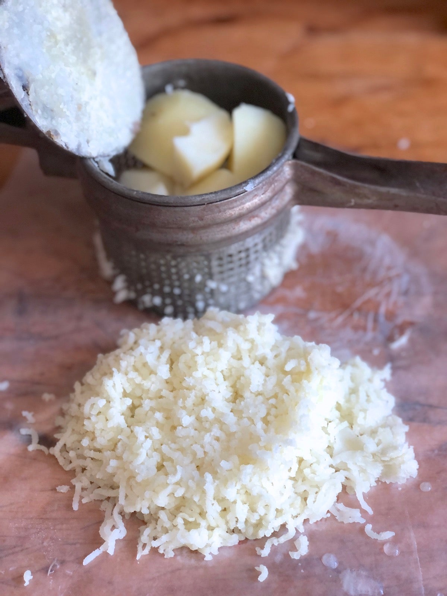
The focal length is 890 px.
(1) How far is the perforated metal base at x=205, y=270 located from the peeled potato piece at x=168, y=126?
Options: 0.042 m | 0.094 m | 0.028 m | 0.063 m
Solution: 0.063 m
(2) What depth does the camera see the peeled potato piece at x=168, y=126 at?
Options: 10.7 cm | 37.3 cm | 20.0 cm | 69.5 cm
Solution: 37.3 cm
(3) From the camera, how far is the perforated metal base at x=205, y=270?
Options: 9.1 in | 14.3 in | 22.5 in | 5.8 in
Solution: 14.3 in
